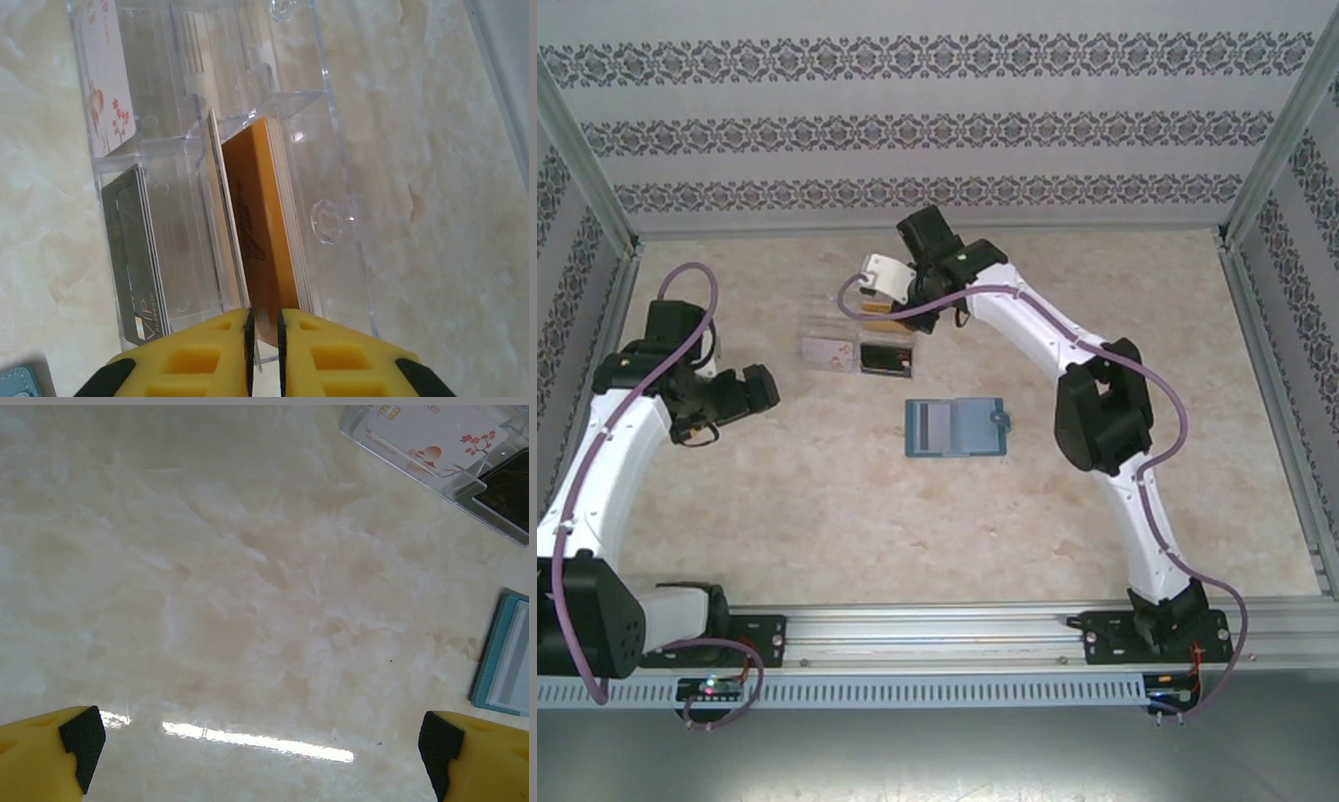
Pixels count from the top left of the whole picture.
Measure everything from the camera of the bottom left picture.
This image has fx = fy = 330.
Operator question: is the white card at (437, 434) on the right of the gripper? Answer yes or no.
Yes.

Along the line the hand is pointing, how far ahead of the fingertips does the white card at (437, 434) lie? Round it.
0.18 m.

